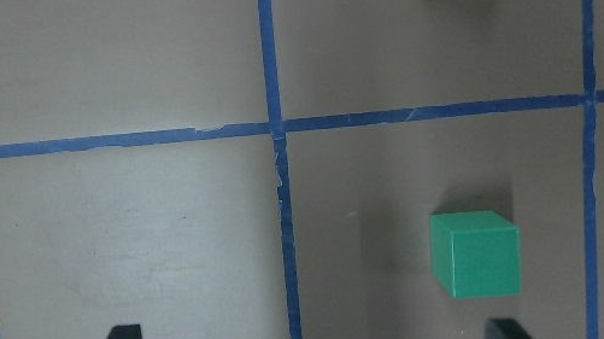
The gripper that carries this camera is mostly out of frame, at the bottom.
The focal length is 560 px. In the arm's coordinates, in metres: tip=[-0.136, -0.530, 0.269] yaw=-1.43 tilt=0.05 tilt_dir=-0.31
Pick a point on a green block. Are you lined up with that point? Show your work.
Green block: pixel (475, 245)
Where the gripper would land: (277, 184)
Gap right in the image ≈ 0.137 m
Gap up in the image ≈ -0.040 m
Image right, in the arm's axes = (cos(yaw), sin(yaw)) = (cos(-1.43), sin(-1.43)) = (0.140, -0.990)
Image up, in the arm's axes = (-sin(yaw), cos(yaw)) = (0.990, 0.140)
Move = gap right × image right + gap up × image up = 0.137 × (0.140, -0.990) + (-0.040) × (0.990, 0.140) = (-0.020, -0.141) m
Target = tip + move = (-0.136, -0.530) + (-0.020, -0.141) = (-0.156, -0.671) m
Length of the move = √((-0.020)² + (-0.141)²) = 0.142 m
Lined up (within 0.02 m)? 0.142 ≥ 0.02, so no
